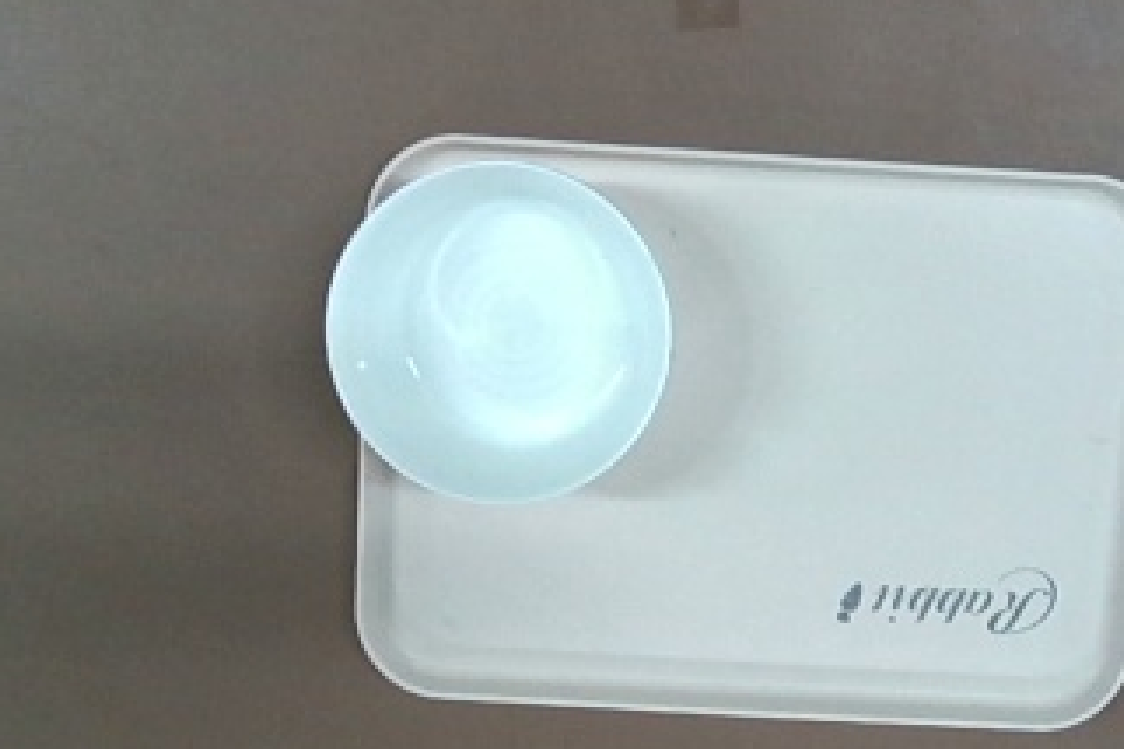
**In the camera view, which way is the tray @ <873, 516> from the bowl @ <498, 323>: left or right?**
right

**With respect to the image's vertical axis, is the tray @ <873, 516> displaced down or up from the bowl @ <498, 323>?**
down

**Is the bowl @ <498, 323> more than 20cm in width? Return a boolean.**
false

